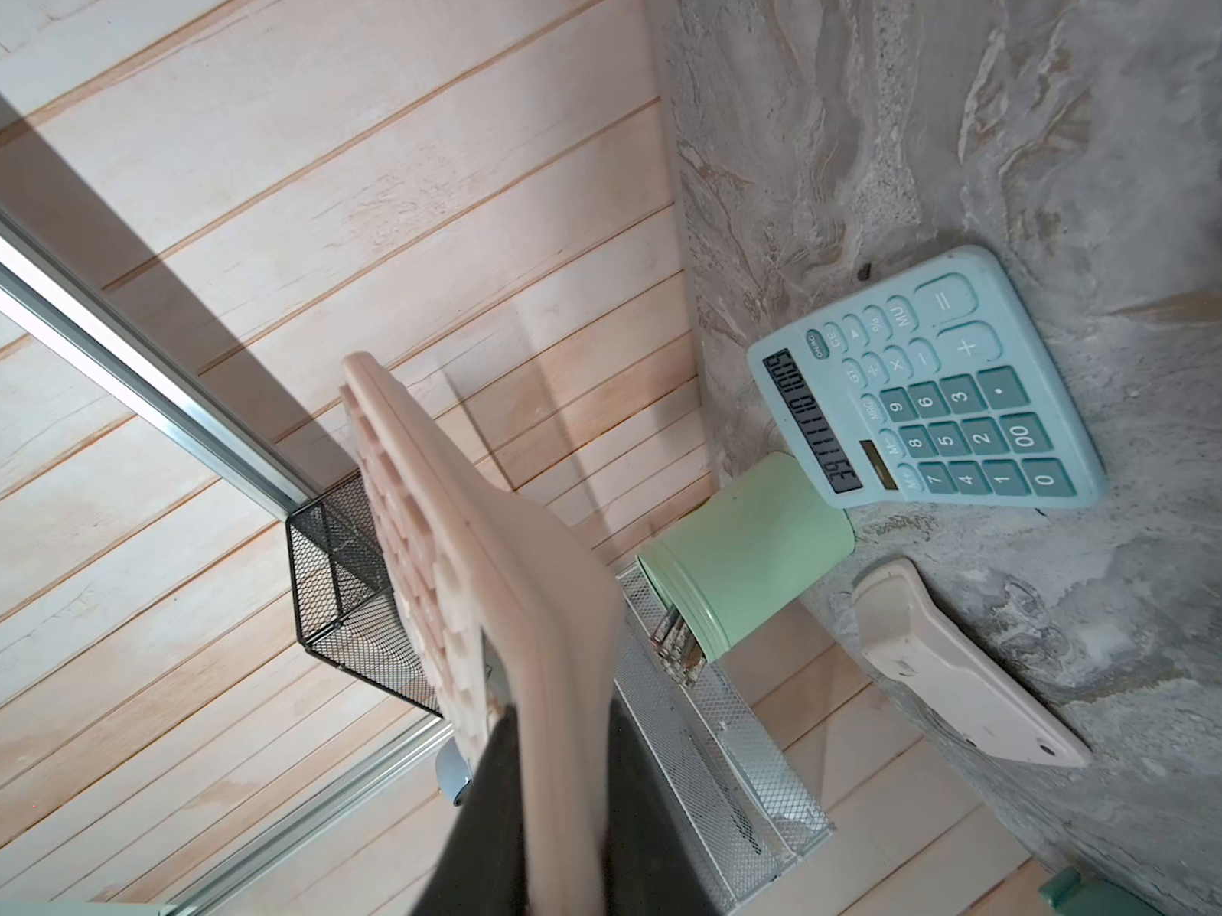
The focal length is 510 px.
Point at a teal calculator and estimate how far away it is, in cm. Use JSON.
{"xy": [910, 385], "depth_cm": 26.2}
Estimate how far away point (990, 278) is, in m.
0.20
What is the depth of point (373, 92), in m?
0.31
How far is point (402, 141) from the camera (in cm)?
33.3
